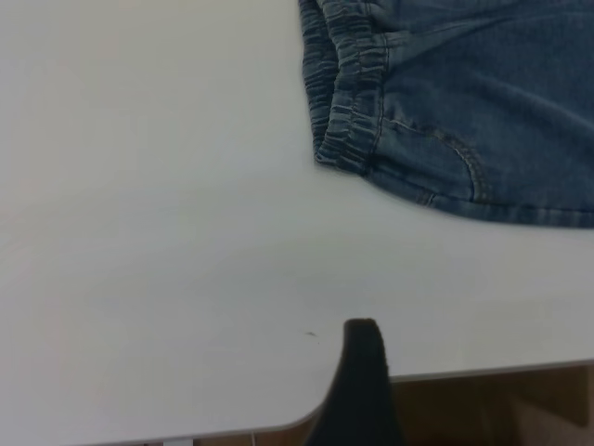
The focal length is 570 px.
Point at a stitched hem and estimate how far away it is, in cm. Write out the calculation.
Position in the image: (345, 56)
Opposite edges: (305, 88), (381, 83)
Size in pixels = √((381 - 305)² + (88 - 83)²) = 76 px
Physical size ≈ 6.2 cm
Distance = focal length · physical size / size in pixels = 570 · 6.2 / 76 = 46.5 cm
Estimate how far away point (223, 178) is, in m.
0.445
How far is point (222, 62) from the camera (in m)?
0.487
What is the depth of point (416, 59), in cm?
46.6
